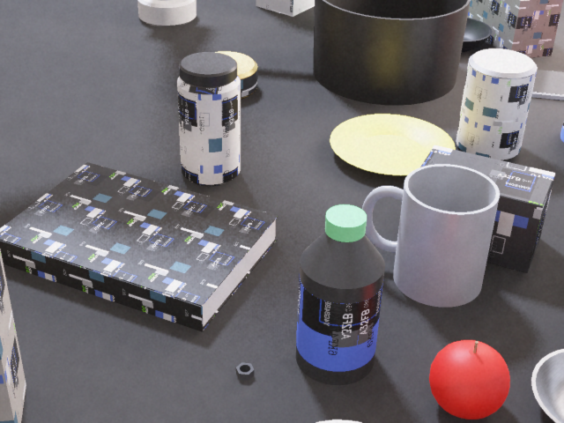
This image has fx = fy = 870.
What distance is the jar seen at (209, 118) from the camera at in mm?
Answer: 876mm
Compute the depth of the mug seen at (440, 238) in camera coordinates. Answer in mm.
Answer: 730mm
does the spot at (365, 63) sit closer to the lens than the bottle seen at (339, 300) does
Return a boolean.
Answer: false
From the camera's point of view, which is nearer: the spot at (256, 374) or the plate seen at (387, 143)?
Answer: the spot at (256, 374)
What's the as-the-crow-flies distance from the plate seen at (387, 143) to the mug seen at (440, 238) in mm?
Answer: 297mm
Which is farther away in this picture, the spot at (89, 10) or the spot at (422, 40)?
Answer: the spot at (89, 10)
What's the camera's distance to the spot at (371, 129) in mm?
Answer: 1026mm
